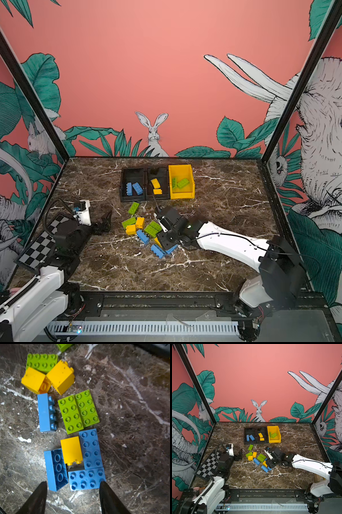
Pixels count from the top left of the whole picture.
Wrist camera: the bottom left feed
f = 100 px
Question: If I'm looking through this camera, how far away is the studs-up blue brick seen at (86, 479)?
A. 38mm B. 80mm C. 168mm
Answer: C

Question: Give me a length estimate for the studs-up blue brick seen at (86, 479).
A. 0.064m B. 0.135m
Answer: A

